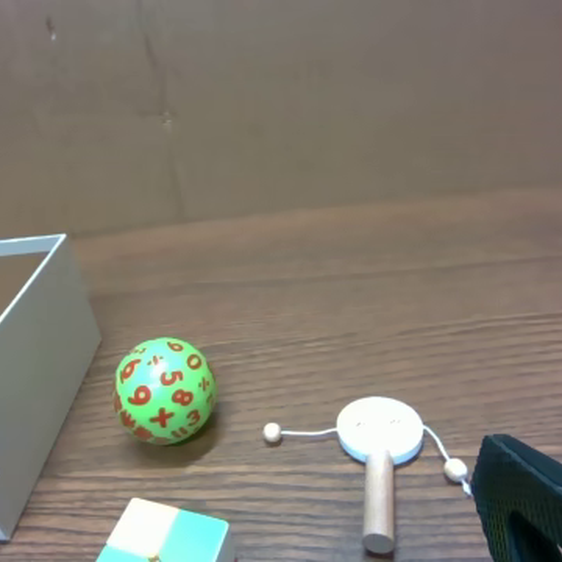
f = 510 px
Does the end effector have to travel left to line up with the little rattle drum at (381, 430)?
No
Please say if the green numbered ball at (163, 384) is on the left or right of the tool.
left
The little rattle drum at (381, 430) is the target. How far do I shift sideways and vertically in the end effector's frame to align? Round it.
It's 9 cm to the right and 14 cm down in the gripper's frame.
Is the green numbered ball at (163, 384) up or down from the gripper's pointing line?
The gripper should go down.
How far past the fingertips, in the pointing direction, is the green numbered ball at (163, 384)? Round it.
Approx. 17 cm.
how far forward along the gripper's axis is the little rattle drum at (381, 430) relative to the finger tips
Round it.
About 17 cm along the axis.
